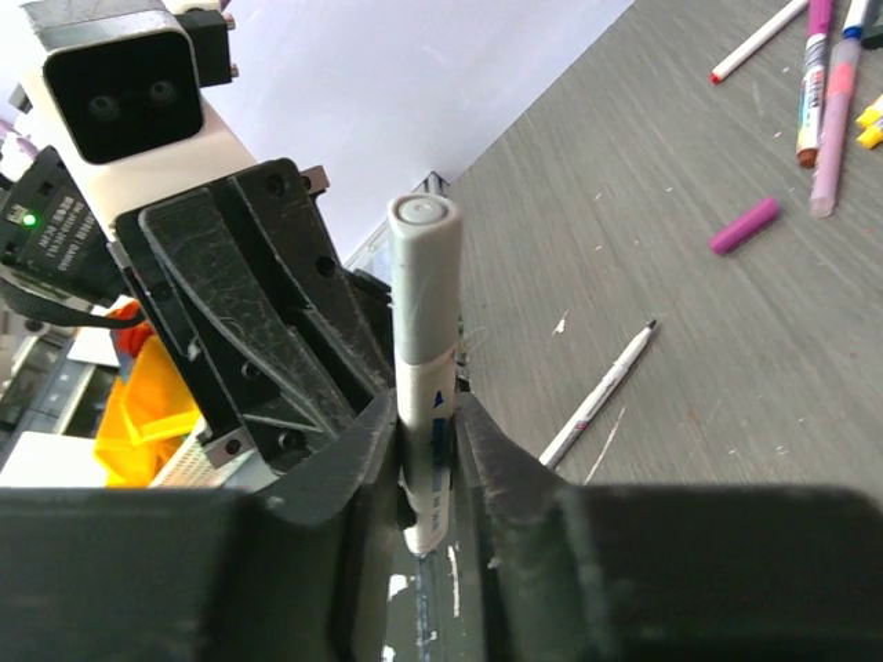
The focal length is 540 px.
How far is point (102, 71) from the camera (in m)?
0.15
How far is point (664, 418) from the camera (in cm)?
31.8
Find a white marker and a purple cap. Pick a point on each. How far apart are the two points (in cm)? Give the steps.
White marker: at (424, 221), depth: about 8.4 cm
Purple cap: at (762, 214), depth: about 31.4 cm
Gap in the image plane: about 20.1 cm
Depth gap = 31.4 - 8.4 = 23.0 cm
Total distance = sqrt(gap in the image plane^2 + depth gap^2) = sqrt(20.1^2 + 23.0^2) = 30.5 cm
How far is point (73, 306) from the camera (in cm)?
24.7
